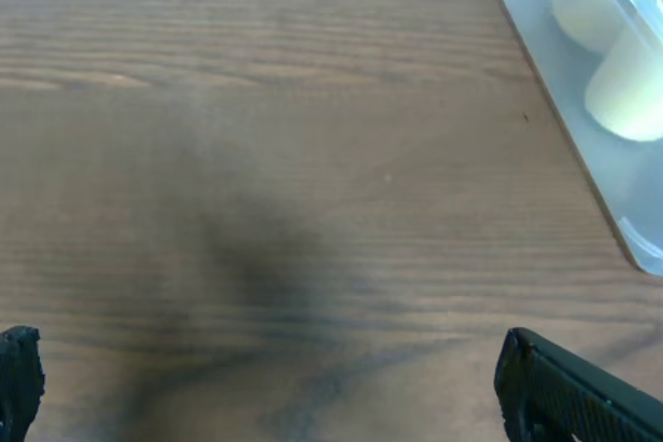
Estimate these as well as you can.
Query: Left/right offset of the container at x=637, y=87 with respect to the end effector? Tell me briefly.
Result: About 21.5 cm to the right, I think.
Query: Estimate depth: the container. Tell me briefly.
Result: Roughly 27.1 cm from the viewpoint.
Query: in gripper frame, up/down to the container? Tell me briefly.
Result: Looks like 0.3 cm up.
